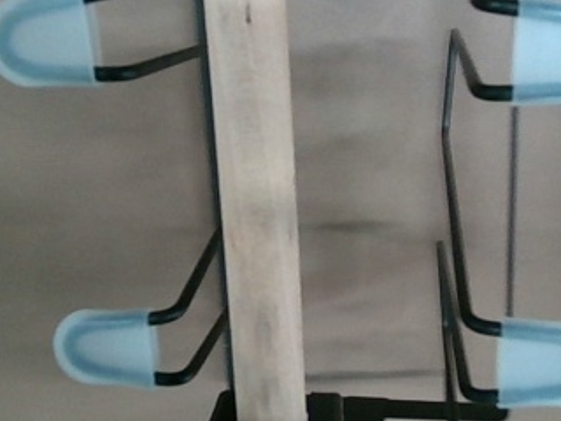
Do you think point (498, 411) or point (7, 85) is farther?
point (498, 411)

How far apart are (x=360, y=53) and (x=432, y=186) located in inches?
2.91

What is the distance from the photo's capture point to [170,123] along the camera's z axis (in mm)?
316

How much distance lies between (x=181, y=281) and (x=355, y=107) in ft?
0.400

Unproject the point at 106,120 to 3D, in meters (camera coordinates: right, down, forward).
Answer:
(-0.080, -0.042, 0.315)

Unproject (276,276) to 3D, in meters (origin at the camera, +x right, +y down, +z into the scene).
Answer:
(-0.001, 0.012, 0.124)

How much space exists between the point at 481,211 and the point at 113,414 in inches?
8.67

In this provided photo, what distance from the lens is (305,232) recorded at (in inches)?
13.16

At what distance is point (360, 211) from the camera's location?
0.331m

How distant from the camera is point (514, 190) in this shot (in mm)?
327

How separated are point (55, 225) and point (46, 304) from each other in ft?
0.142

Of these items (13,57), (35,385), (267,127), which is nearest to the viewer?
(267,127)

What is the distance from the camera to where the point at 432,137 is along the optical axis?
0.317m

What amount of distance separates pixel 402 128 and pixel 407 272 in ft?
0.246

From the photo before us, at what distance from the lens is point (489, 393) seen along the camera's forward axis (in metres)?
0.153

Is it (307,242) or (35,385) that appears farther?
(35,385)

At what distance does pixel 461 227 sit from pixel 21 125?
0.214 m

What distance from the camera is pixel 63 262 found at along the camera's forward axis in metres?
0.340

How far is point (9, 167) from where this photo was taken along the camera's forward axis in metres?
0.323

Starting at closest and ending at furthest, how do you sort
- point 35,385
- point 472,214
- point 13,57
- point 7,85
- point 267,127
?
point 267,127 → point 13,57 → point 7,85 → point 472,214 → point 35,385

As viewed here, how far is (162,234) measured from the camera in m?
0.336

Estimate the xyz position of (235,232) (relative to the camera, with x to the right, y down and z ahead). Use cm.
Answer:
(-0.8, 0.4, 12.2)

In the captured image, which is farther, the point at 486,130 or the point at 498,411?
the point at 498,411
